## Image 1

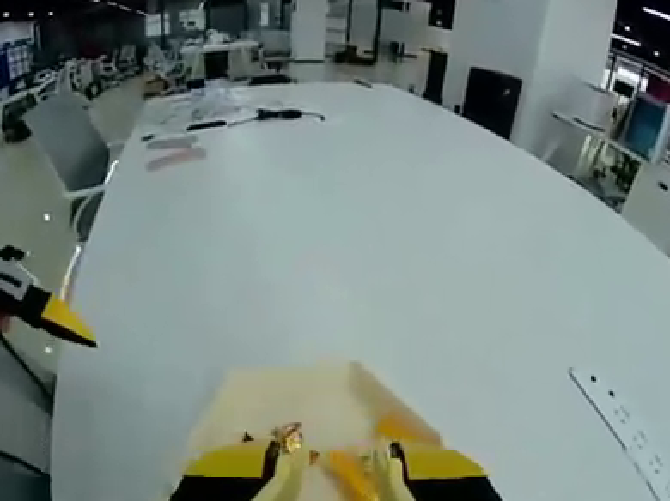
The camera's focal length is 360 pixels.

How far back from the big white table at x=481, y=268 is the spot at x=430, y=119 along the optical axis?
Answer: approx. 703 millimetres
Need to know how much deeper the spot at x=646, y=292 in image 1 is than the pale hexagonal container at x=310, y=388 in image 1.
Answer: approx. 177 millimetres
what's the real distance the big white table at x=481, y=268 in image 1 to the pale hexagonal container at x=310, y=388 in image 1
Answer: approx. 328 millimetres
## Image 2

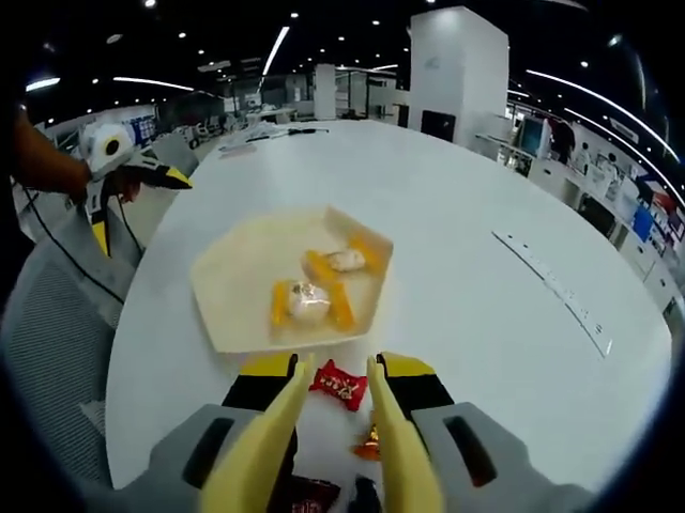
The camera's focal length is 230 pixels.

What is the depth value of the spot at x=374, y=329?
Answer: approx. 196 millimetres
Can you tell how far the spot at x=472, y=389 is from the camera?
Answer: approx. 141 millimetres
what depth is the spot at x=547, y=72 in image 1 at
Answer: approx. 2194 millimetres
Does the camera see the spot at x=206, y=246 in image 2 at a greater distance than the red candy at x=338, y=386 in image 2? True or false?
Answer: true
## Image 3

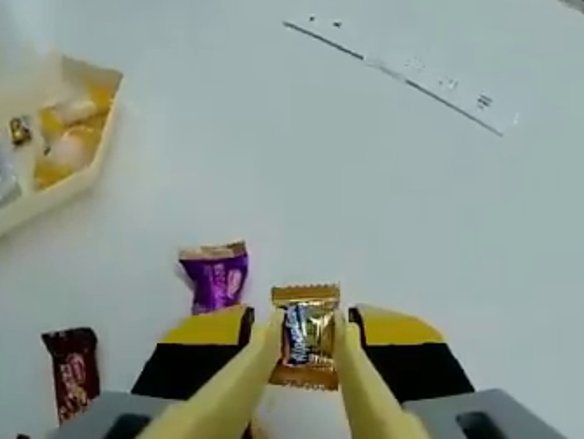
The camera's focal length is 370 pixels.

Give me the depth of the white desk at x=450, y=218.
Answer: approx. 251 millimetres
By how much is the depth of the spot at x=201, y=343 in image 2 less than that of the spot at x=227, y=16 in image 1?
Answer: 5236 millimetres
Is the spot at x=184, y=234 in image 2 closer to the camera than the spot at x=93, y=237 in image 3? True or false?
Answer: false
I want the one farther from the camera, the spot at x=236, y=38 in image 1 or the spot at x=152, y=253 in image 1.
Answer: the spot at x=236, y=38 in image 1
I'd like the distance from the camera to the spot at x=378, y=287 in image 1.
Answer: approx. 465 millimetres
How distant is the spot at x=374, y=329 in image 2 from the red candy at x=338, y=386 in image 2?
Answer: approx. 68 millimetres
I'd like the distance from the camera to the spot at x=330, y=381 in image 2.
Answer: approx. 144 millimetres
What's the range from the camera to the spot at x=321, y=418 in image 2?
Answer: approx. 134 millimetres
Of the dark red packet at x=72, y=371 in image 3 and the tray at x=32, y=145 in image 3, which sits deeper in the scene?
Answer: the tray
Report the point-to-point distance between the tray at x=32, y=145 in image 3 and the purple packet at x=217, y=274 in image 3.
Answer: approx. 232 millimetres
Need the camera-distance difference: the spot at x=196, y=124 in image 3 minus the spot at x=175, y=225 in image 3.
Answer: approx. 56 millimetres
